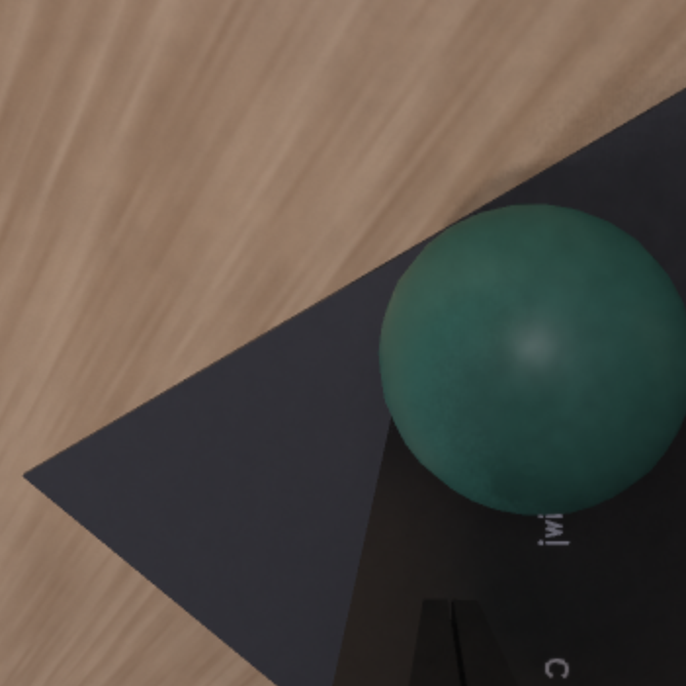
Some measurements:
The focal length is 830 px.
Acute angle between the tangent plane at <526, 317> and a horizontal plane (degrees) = 50
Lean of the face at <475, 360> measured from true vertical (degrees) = 52
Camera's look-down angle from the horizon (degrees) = 50
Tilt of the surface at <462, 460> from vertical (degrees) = 67
